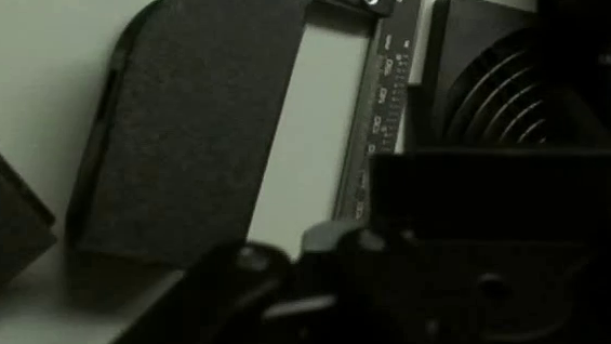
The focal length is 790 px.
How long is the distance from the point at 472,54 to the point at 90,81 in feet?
0.425

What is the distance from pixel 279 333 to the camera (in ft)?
0.391

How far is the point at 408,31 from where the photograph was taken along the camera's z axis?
27.1 cm

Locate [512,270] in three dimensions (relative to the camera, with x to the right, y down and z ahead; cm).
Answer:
(3.6, 1.7, 14.1)

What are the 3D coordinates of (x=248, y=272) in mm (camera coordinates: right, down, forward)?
(-8, 14, 119)

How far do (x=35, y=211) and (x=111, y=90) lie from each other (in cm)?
3.8

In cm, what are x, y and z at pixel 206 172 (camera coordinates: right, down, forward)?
(-2.8, 0.0, 22.3)

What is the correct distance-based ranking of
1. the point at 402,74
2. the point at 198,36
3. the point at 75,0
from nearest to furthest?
the point at 198,36, the point at 75,0, the point at 402,74

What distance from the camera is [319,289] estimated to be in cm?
12.4

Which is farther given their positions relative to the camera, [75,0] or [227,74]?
[75,0]

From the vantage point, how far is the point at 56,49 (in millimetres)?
245

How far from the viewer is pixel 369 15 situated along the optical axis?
0.270 meters

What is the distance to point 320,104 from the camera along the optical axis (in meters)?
0.271

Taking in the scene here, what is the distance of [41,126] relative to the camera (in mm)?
246

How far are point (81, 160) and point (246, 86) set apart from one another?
60 millimetres

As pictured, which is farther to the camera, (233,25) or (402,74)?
(402,74)

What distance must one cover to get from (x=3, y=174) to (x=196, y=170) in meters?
0.050

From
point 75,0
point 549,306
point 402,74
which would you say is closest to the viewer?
point 549,306

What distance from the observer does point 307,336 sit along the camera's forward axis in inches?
4.77

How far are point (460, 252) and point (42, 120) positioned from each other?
0.152 meters

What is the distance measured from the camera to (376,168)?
0.507 feet

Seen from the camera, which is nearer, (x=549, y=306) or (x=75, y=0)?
(x=549, y=306)

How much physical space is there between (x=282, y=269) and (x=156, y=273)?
14.3cm
